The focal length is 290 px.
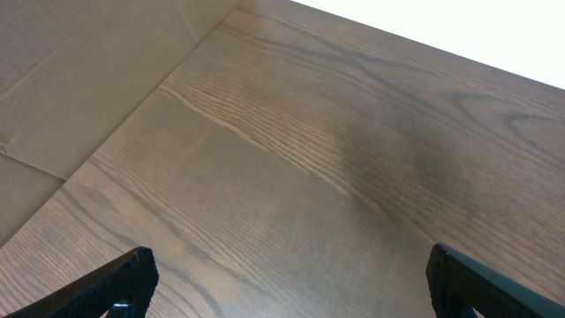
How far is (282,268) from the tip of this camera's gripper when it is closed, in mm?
337

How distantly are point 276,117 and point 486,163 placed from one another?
345 millimetres

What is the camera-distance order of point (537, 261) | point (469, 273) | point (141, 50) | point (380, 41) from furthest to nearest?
point (380, 41) > point (141, 50) > point (537, 261) > point (469, 273)

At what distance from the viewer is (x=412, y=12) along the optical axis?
51.8 cm

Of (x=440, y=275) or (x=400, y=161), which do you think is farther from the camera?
(x=400, y=161)

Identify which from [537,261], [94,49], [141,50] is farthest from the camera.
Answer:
[141,50]

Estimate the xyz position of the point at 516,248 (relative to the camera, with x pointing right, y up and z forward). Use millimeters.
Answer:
(312, -121, 382)

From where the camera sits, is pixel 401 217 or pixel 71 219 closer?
pixel 401 217

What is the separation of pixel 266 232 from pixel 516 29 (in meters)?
0.503

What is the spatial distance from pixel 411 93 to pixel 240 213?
362 millimetres

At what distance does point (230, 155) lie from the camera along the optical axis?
19.67 inches

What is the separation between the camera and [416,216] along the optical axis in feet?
1.367

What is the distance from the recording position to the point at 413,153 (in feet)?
1.504

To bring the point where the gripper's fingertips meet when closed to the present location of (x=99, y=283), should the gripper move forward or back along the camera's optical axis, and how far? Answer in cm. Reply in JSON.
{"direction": "back", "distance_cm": 2.6}

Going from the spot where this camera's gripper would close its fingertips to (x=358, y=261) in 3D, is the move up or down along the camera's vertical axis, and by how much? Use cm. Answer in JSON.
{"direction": "down", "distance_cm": 10.9}

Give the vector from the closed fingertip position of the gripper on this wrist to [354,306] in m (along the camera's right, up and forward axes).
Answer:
(0.094, -0.161, 0.283)

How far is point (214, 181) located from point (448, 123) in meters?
0.402

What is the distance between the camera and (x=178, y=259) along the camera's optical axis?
0.433m

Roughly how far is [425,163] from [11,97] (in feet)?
2.030

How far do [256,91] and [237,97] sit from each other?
0.039m

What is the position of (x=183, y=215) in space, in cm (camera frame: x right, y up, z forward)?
(-16.4, -9.0, 46.3)

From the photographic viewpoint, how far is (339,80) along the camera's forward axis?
0.538 meters

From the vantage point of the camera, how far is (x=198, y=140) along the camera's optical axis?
521mm

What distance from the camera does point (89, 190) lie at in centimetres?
50.5

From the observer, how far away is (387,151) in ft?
1.527

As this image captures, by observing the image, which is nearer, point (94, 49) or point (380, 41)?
point (94, 49)

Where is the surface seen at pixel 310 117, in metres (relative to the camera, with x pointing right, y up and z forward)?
(0.046, 0.075, 0.512)
